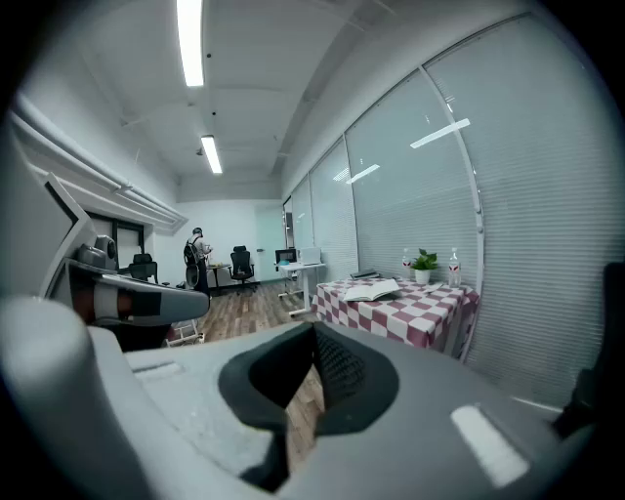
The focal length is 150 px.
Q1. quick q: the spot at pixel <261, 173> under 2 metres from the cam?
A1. No.

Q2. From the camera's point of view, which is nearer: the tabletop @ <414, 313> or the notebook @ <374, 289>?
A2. The tabletop.

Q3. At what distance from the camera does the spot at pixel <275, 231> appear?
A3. 4.23 metres.

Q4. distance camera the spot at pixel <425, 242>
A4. 0.90 metres.

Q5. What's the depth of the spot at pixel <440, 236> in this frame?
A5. 0.79 metres.

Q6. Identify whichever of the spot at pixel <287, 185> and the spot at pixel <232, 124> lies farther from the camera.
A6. The spot at pixel <287, 185>.

